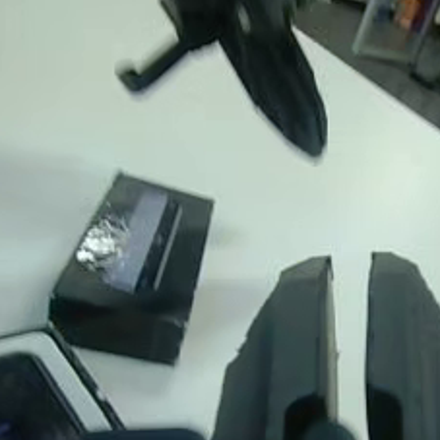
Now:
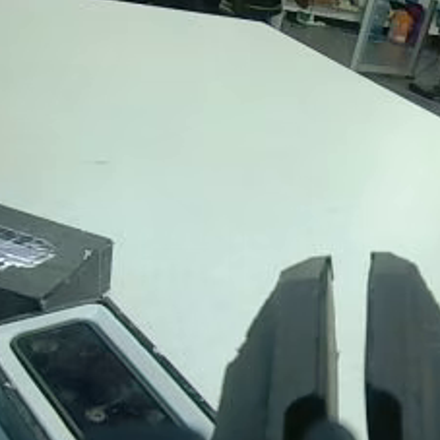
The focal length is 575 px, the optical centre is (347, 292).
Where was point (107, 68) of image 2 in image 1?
[91, 49]
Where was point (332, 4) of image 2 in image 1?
out of view
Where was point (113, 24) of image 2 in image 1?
out of view
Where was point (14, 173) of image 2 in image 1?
out of view
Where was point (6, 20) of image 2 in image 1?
out of view
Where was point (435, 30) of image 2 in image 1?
out of view
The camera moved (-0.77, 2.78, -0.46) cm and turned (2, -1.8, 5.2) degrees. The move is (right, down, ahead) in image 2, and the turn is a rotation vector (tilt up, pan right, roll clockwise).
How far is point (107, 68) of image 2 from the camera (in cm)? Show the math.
Same point in image 1: (91, 49)
Lens distortion: small
Without the rotation = (91, 49) rotated by (-2, 1.8, -5.2) degrees = (96, 98)
Parallax in y = 98 - 68 = 30 px
Pixels from centre = 98 - 292 = -194 px
Depth = (focal length · move down - pixels from centre · move ahead) / parallax = (575 · 2.78 - (-194) · (-0.46)) / 30 = (1598.5 - 89.24) / 30 = 1509.26 / 30 = 50.3 cm
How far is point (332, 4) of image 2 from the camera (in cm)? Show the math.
Same point in image 1: out of view, so can't triangulate
Depth ≈ 384.1 cm
